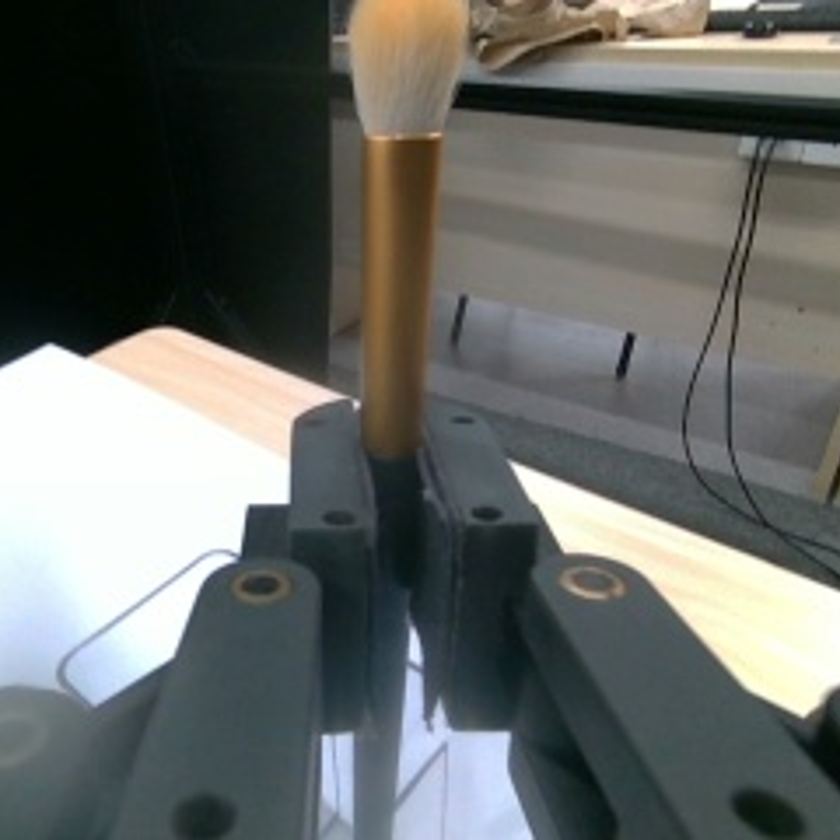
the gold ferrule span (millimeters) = 37
